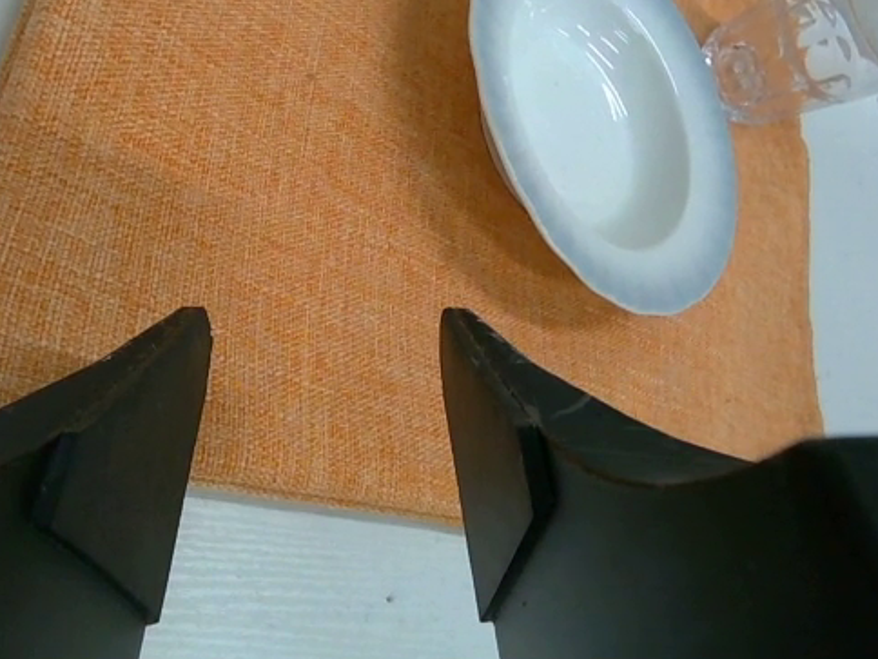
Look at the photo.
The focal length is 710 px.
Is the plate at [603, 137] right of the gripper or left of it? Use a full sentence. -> To bring the tool in line with the plate, nudge it right.
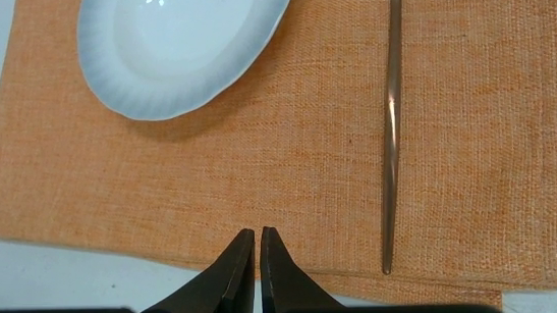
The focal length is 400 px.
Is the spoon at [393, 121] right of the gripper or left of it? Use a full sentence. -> To bring the tool in line with the spoon at [393, 121], nudge it right.
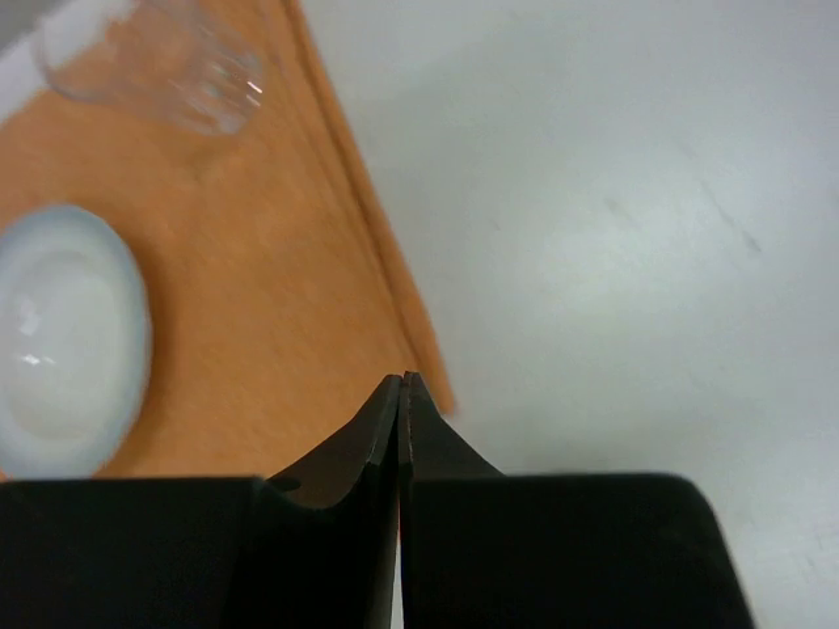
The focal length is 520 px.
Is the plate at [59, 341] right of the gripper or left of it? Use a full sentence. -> To bring the tool in line with the plate at [59, 341], nudge it left.
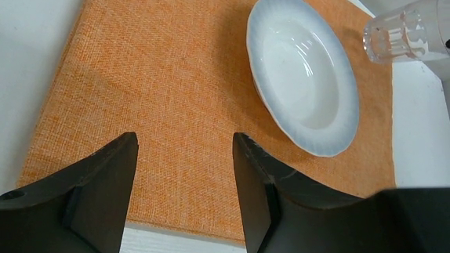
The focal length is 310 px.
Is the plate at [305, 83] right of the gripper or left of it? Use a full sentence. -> To bring the tool in line with the plate at [305, 83], nudge it right.
